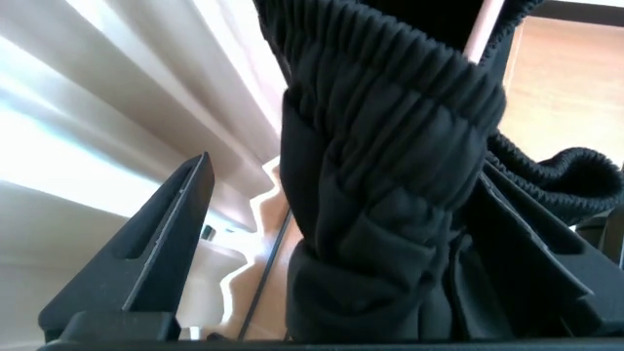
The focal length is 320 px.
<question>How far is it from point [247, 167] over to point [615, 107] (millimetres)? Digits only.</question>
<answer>1402</answer>
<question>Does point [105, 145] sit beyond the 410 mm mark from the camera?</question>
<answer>Yes</answer>
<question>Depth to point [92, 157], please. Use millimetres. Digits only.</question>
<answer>614</answer>
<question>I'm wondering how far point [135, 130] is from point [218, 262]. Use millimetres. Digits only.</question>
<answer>625</answer>
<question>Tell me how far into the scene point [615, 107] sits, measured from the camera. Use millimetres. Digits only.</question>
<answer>1196</answer>
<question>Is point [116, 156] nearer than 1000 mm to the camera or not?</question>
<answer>Yes</answer>
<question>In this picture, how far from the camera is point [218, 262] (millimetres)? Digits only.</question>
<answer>1166</answer>
